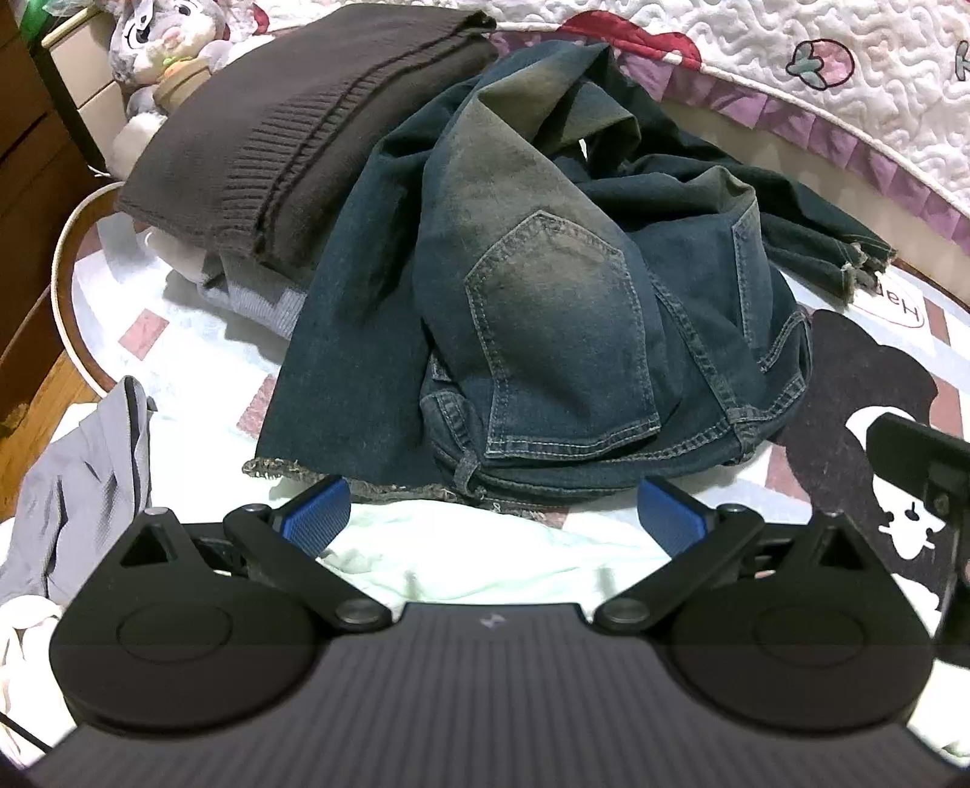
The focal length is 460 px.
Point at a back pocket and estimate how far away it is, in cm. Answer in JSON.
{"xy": [557, 316], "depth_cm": 25.5}
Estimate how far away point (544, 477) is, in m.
0.27
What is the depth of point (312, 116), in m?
0.28
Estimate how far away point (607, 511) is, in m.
0.29
